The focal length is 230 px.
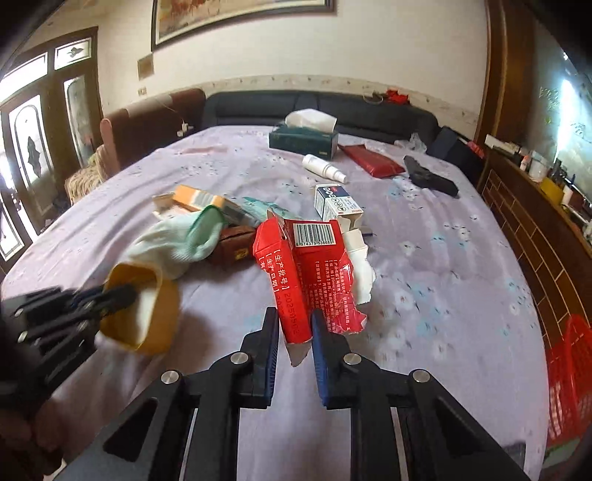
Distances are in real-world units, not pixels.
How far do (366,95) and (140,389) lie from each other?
1.770 metres

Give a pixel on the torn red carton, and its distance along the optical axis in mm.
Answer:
(311, 274), 129 mm

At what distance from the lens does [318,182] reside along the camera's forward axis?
0.361 m

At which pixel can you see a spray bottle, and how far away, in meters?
(324, 168), 0.373 meters

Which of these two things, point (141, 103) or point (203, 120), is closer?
point (141, 103)

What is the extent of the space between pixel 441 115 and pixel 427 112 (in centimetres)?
18.6

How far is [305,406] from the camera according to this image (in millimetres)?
133

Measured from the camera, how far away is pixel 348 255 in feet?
0.472

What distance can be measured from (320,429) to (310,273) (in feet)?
0.357

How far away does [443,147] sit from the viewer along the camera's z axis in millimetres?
967

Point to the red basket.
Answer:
[570, 377]

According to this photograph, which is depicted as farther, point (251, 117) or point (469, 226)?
point (251, 117)

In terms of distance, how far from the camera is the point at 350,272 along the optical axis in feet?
0.436

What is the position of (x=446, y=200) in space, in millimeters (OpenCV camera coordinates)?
(298, -106, 356)

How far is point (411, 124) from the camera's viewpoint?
1125mm

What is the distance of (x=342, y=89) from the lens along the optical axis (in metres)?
1.311

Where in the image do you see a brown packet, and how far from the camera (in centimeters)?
[233,248], 21.3 centimeters

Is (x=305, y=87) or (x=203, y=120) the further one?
(x=203, y=120)

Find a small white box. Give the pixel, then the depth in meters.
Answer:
[337,204], 0.255 meters

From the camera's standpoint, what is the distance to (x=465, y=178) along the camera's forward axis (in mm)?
479

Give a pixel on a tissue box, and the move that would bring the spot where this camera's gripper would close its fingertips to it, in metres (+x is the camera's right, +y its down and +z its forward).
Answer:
(303, 139), offset (0.024, -0.282, 0.306)

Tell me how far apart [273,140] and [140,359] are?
476mm

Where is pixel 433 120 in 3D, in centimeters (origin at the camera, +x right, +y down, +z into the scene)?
(92.8, -88.8, 108.1)
